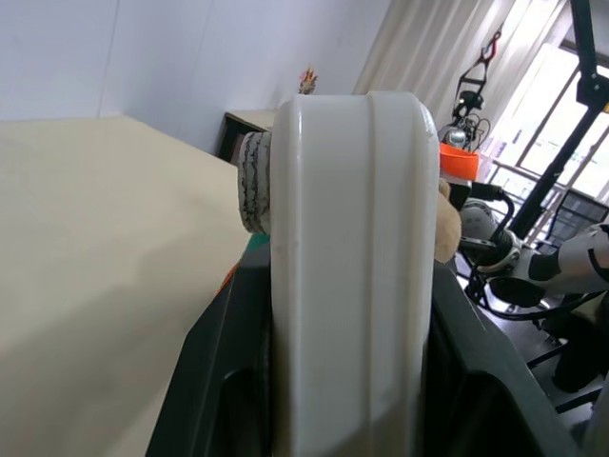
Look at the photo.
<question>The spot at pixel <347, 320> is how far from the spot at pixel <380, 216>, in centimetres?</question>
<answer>2 centimetres</answer>
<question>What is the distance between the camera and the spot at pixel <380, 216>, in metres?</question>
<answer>0.06 metres</answer>
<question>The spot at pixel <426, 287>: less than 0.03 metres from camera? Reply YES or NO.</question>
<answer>NO</answer>
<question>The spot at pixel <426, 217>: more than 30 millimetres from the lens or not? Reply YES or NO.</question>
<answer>YES</answer>
